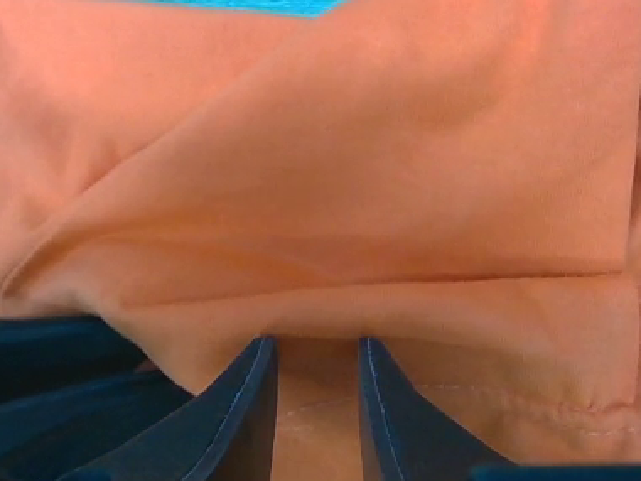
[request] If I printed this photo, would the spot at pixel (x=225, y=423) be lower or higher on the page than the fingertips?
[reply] lower
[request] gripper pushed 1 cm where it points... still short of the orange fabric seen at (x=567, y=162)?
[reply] yes
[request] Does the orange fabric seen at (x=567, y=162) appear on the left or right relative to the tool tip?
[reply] right
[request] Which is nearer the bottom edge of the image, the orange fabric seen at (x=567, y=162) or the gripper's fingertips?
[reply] the gripper's fingertips
